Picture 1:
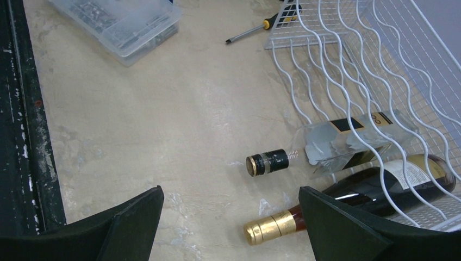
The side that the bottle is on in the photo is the right.
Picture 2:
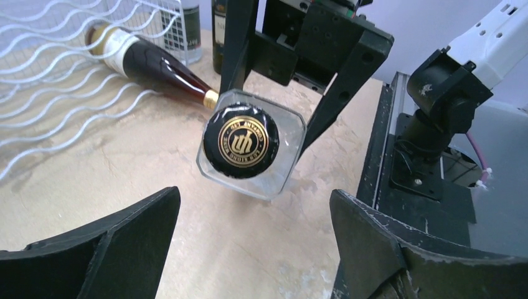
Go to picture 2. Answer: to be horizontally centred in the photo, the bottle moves right.
